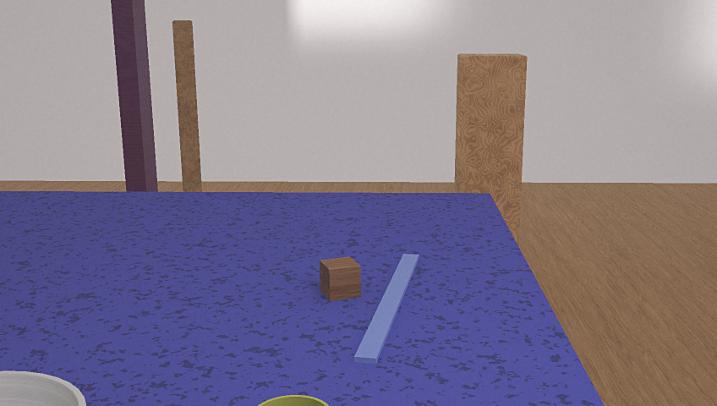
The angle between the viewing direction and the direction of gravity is 77°.
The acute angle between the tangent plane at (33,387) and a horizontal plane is 75°.
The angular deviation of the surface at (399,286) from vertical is 89°.
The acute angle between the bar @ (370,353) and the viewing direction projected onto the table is 12°.
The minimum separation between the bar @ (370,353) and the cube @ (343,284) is 19 millimeters.
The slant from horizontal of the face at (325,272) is 89°.
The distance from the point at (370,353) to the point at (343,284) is 109 millimeters.
